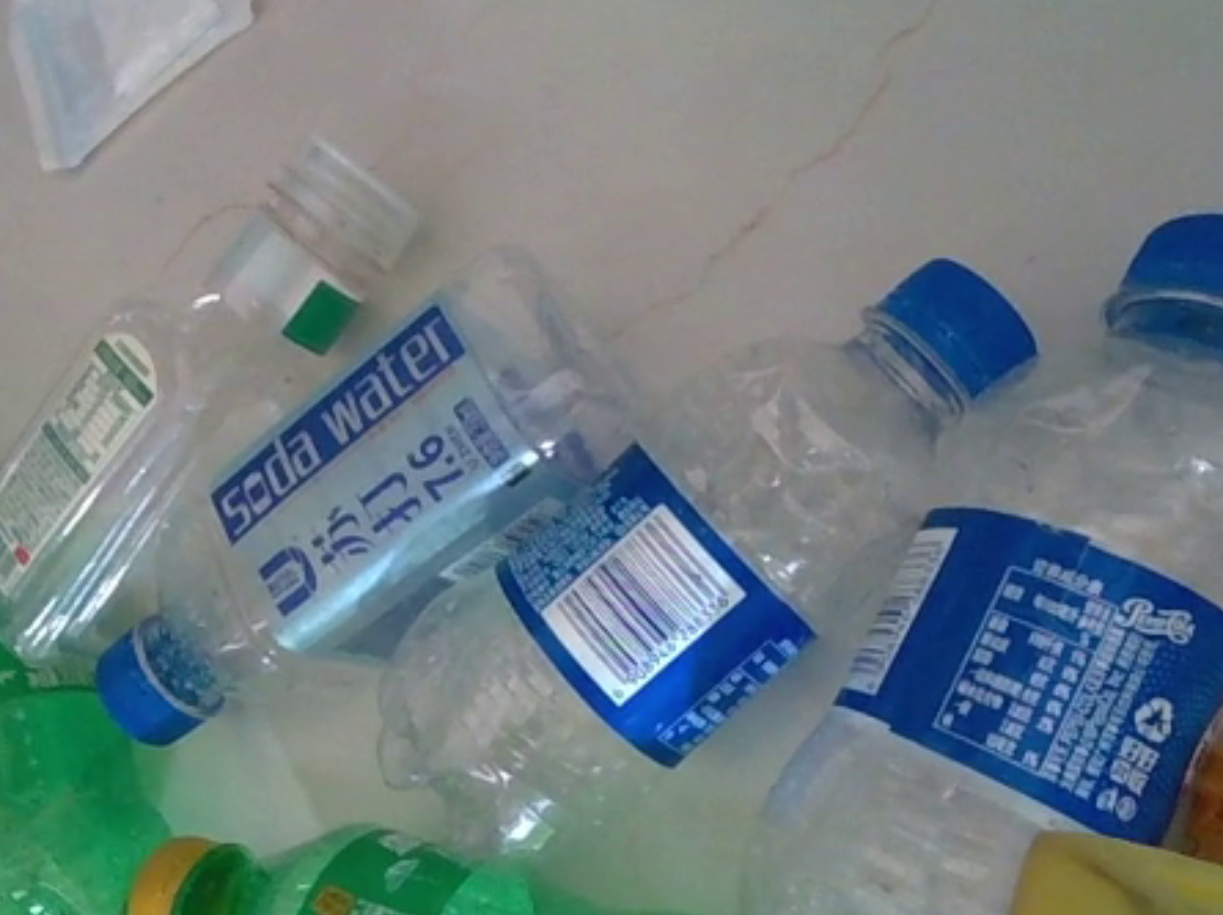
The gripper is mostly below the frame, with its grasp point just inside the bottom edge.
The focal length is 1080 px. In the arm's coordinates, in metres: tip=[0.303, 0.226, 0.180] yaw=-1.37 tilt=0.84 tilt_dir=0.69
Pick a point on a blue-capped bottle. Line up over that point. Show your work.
Blue-capped bottle: pixel (1053, 655)
Going straight down, the gripper lands at: (768, 832)
Offset right in the picture ≈ 0.048 m
Offset up in the picture ≈ 0.028 m
Picture right, in the arm's axes = (cos(yaw), sin(yaw)) = (cos(-1.37), sin(-1.37)) = (0.199, -0.980)
Picture up, in the arm's axes = (-sin(yaw), cos(yaw)) = (0.980, 0.199)
Move = offset right × picture right + offset up × picture up = 0.048 × (0.199, -0.980) + 0.028 × (0.980, 0.199) = (0.037, -0.041) m
New position = tip + move = (0.303, 0.226) + (0.037, -0.041) = (0.340, 0.185) m
Length of the move = √(0.037² + (-0.041)²) = 0.055 m
Lined up before the move (within 0.02 m)? 0.055 ≥ 0.02, so no
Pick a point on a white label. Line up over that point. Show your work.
White label: pixel (114, 388)
Going straight down, the gripper lands at: (768, 832)
Offset right in the picture ≈ -0.163 m
Offset up in the picture ≈ 0.108 m
Picture right, in the arm's axes = (cos(yaw), sin(yaw)) = (cos(-1.37), sin(-1.37)) = (0.199, -0.980)
Picture up, in the arm's axes = (-sin(yaw), cos(yaw)) = (0.980, 0.199)
Move = offset right × picture right + offset up × picture up = -0.163 × (0.199, -0.980) + 0.108 × (0.980, 0.199) = (0.073, 0.181) m
New position = tip + move = (0.303, 0.226) + (0.073, 0.181) = (0.376, 0.407) m
Length of the move = √(0.073² + 0.181²) = 0.195 m
Lined up before the move (within 0.02 m)? 0.195 ≥ 0.02, so no
